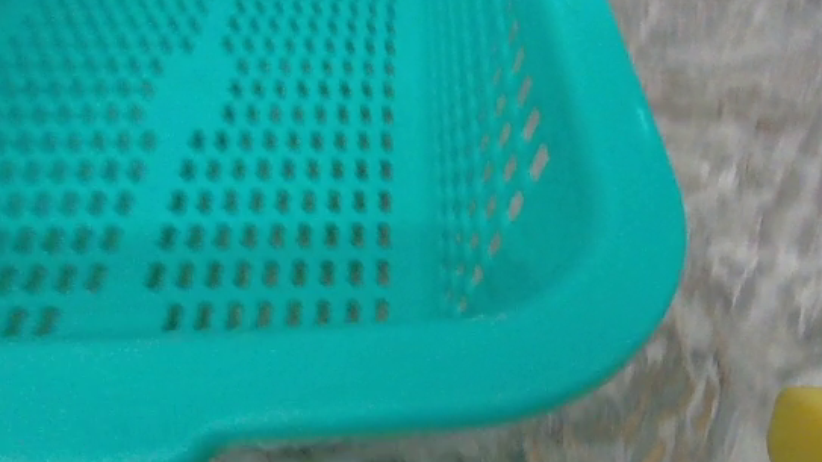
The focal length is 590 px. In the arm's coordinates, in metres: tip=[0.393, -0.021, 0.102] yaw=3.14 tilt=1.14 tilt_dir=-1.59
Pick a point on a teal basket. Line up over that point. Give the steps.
Teal basket: at (329, 170)
Spot straight below the gripper: (481, 421)
Gap right in the image ≈ -0.054 m
Gap up in the image ≈ 0.122 m
Image right, in the arm's axes = (cos(yaw), sin(yaw)) = (cos(3.14), sin(3.14)) = (-1.000, 0.002)
Image up, in the arm's axes = (-sin(yaw), cos(yaw)) = (-0.002, -1.000)
Move = gap right * image right + gap up * image up = -0.054 * (-1.000, 0.002) + 0.122 * (-0.002, -1.000) = (0.054, -0.122) m
Goal = tip + move = (0.393, -0.021) + (0.054, -0.122) = (0.447, -0.143) m
Length of the move = sqrt(0.054^2 + (-0.122)^2) = 0.133 m
Already lined up (within 0.02 m)? 0.133 >= 0.02, so no
